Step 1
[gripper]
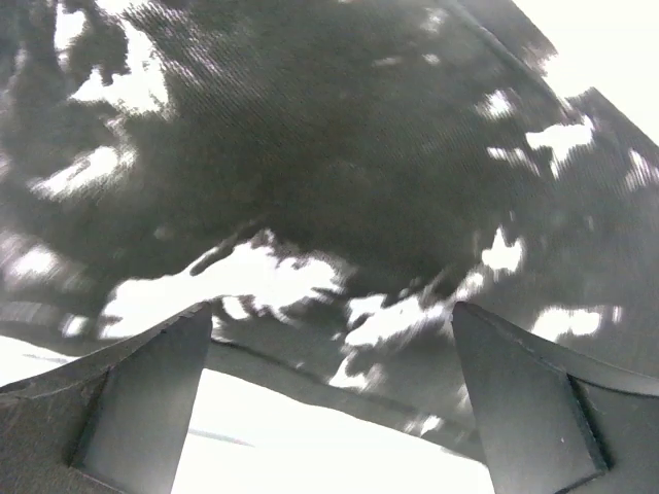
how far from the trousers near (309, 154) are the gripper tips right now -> 5.7 cm
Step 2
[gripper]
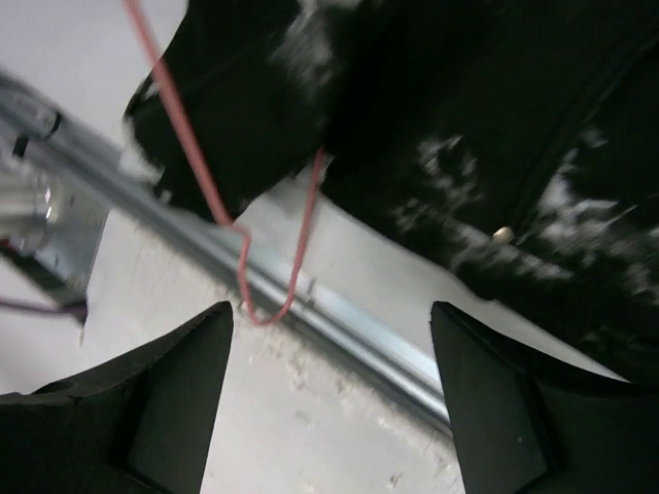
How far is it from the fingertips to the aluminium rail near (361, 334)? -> 10.7 cm
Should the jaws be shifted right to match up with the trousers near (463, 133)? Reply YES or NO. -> YES
